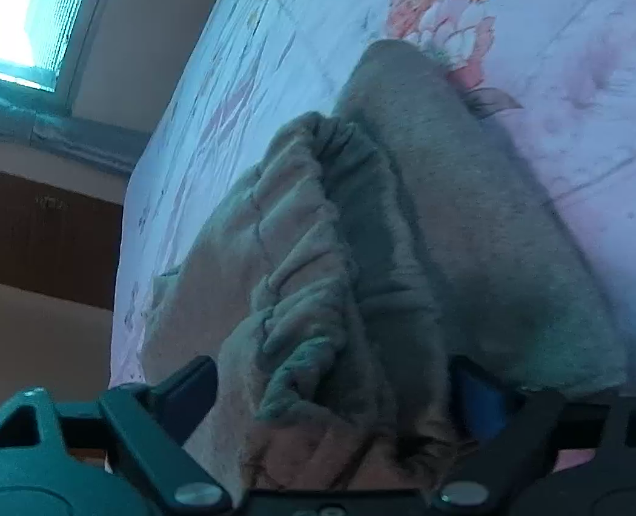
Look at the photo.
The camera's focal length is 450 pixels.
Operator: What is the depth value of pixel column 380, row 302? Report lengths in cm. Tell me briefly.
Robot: Estimated at 13.3 cm.
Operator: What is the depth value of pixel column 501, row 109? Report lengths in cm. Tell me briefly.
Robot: Estimated at 14.5 cm.
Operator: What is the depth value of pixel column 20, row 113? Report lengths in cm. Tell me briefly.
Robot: Estimated at 147.9 cm.
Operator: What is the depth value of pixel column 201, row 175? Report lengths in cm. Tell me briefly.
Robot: Estimated at 53.7 cm.
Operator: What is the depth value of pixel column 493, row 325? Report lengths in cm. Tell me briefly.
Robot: Estimated at 11.7 cm.
